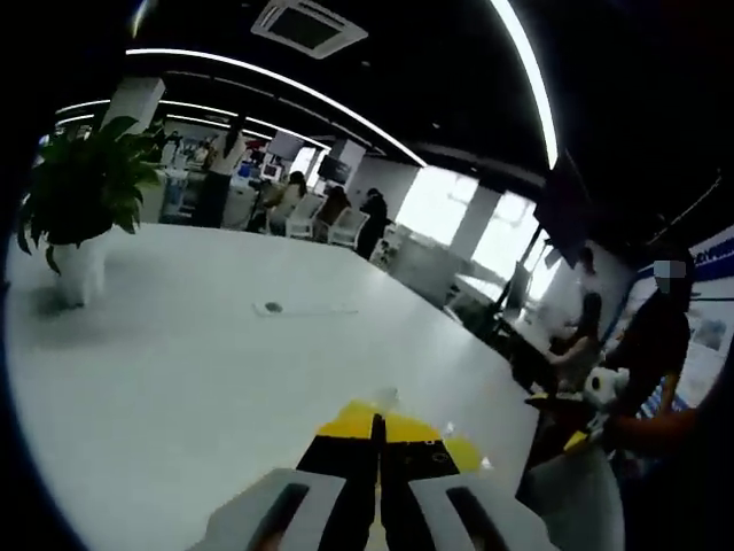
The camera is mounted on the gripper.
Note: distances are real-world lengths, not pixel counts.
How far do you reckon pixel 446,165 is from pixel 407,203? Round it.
124cm
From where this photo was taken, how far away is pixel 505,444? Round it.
37cm
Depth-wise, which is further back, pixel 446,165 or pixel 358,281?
Pixel 446,165
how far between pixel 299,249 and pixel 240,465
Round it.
83cm
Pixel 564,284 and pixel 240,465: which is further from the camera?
Pixel 564,284
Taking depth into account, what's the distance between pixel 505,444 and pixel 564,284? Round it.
407cm
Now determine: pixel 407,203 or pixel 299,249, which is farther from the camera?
Pixel 407,203
